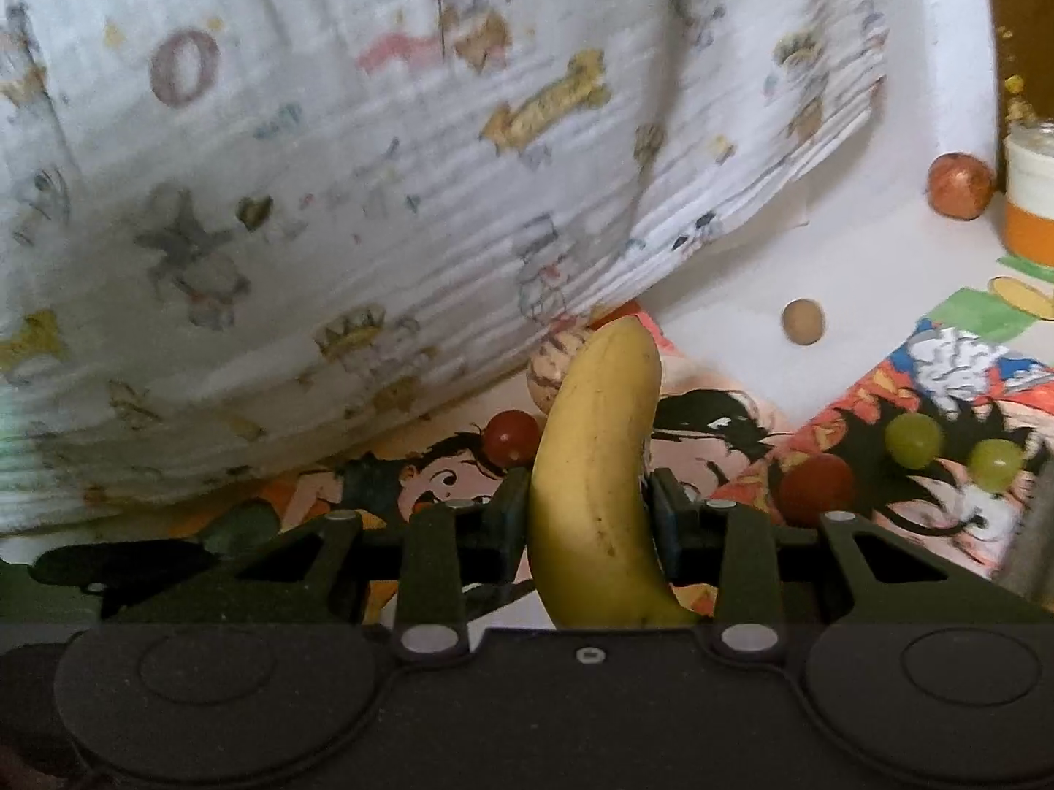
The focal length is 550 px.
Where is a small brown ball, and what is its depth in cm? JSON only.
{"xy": [803, 320], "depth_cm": 30.3}
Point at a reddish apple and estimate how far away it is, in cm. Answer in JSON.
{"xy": [960, 185], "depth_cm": 37.8}
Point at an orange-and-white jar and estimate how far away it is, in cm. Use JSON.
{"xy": [1047, 198], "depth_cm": 28.3}
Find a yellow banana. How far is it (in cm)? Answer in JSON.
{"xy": [594, 468], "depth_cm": 12.2}
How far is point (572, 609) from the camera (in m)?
0.10
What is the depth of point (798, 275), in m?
0.37
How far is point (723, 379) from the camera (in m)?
0.30
